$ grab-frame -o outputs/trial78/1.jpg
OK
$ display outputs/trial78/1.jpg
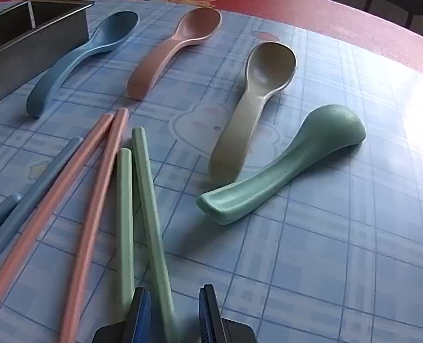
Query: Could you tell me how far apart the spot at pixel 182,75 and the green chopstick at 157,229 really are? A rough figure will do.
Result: 139mm.
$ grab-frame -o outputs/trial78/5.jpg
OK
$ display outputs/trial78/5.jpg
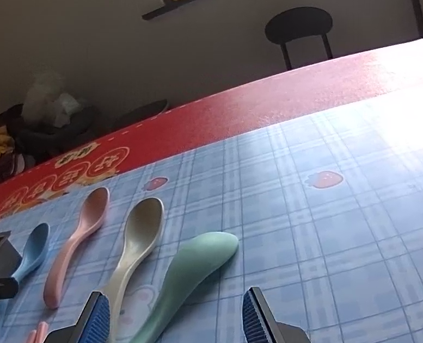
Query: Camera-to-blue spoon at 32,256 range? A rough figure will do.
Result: 304mm.
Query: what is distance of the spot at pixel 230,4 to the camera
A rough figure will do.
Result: 1132mm.
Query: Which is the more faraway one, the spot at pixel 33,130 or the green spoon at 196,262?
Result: The spot at pixel 33,130.
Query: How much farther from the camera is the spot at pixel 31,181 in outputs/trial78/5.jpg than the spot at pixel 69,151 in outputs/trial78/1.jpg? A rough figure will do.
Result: 411mm.
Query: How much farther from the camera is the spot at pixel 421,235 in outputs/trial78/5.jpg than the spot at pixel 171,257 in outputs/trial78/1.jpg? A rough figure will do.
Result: 35mm.
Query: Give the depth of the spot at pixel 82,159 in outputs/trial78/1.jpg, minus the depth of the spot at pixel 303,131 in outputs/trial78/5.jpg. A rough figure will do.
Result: -174mm.
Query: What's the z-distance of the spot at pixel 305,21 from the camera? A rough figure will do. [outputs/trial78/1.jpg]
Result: 379mm.
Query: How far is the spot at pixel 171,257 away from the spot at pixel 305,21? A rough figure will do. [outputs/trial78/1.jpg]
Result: 356mm.
